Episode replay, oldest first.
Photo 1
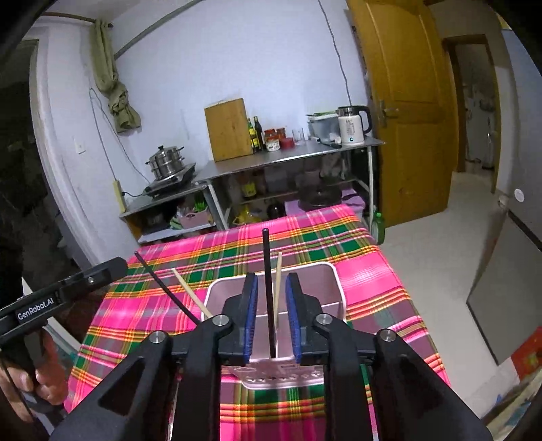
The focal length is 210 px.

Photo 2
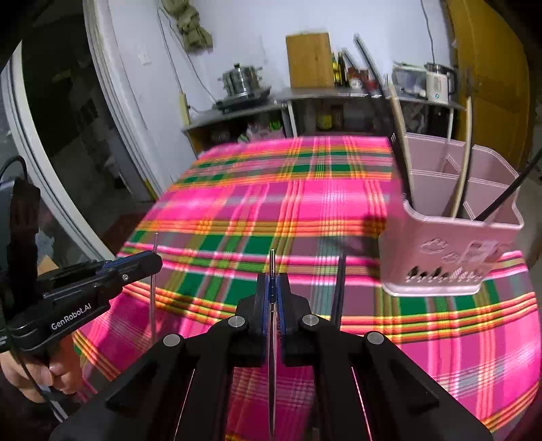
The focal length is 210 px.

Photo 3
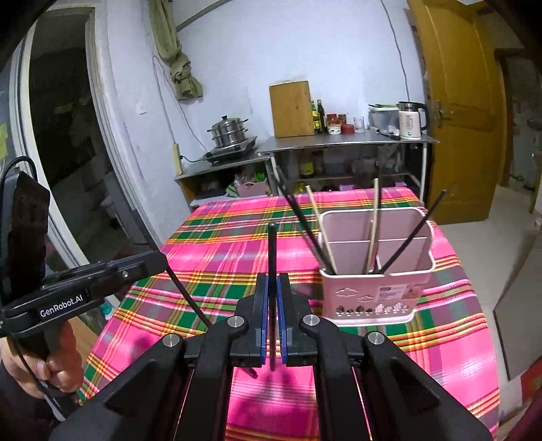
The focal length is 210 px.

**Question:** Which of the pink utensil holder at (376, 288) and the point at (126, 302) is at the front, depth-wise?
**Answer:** the pink utensil holder at (376, 288)

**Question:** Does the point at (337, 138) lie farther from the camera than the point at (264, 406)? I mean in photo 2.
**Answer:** yes

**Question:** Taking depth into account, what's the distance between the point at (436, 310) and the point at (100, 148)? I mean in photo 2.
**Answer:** around 3.37 m

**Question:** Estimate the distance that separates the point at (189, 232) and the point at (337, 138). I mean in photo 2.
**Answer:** around 0.44 m

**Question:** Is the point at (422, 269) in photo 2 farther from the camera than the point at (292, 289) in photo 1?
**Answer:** yes

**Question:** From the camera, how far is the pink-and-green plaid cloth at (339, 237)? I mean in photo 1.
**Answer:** around 0.48 m

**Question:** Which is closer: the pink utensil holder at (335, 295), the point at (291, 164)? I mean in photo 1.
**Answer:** the pink utensil holder at (335, 295)

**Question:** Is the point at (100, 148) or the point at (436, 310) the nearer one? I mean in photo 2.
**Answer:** the point at (436, 310)

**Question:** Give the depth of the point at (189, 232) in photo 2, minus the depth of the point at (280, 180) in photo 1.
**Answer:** -1.19 m

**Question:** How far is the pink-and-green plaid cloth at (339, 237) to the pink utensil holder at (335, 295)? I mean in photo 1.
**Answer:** around 0.29 m

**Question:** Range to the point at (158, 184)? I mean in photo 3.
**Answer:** around 1.29 m

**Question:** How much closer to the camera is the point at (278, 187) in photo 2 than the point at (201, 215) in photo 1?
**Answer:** 0.91 m

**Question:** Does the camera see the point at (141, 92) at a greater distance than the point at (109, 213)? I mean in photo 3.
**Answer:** no

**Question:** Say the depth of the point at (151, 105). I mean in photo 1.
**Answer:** around 1.28 m

